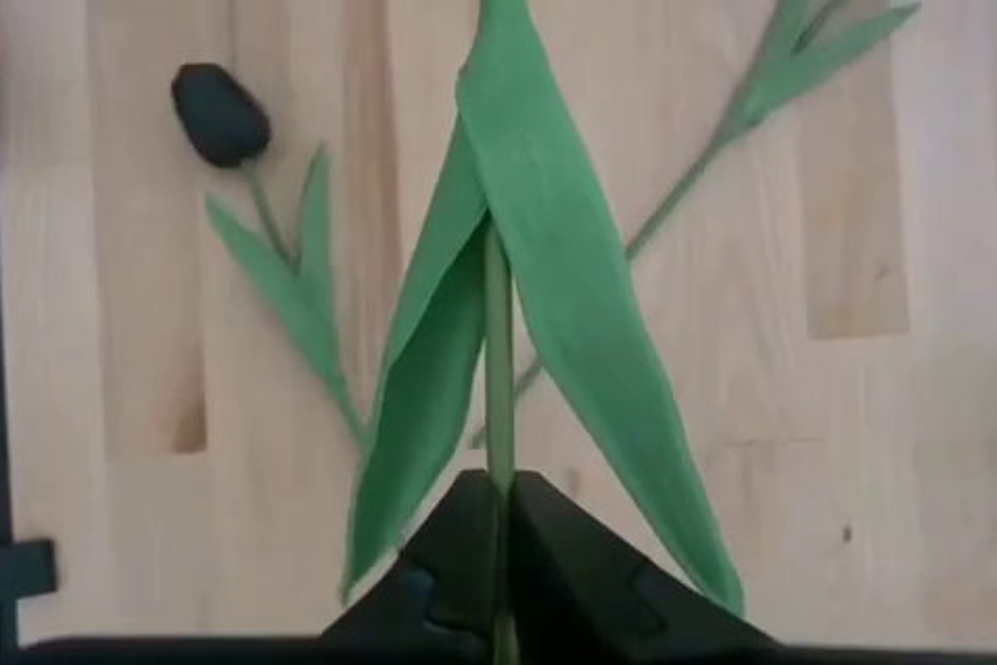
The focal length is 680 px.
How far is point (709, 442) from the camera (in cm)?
31.0
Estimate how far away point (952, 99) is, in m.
0.314
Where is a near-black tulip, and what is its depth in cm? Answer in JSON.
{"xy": [214, 111], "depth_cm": 27.9}
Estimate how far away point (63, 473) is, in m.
0.302
